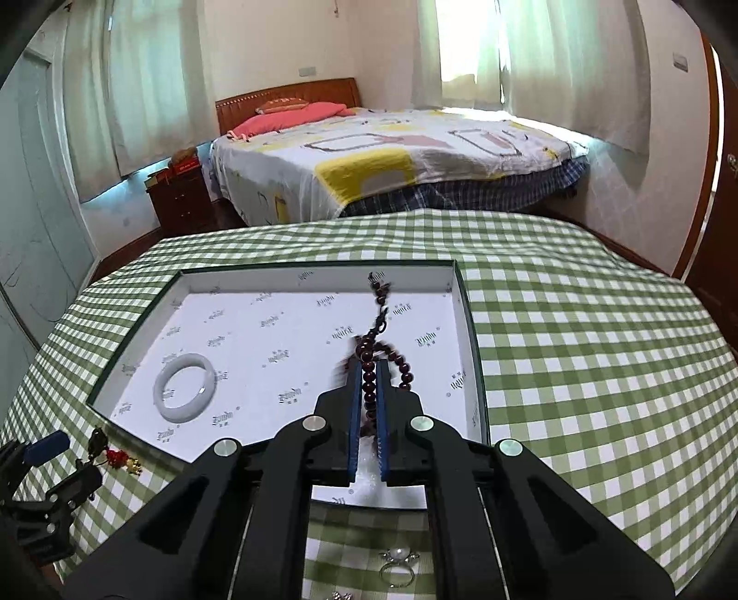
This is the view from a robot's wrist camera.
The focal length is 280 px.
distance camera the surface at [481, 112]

About 1372 mm

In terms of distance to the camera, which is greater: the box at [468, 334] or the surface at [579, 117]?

The surface at [579, 117]

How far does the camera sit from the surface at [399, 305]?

About 266 mm

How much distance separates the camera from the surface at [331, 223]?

About 454 mm

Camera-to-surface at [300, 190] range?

About 543 mm

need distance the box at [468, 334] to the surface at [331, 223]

About 325 mm

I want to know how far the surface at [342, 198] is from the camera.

About 509 mm

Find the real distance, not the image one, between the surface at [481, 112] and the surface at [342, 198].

About 1481 mm

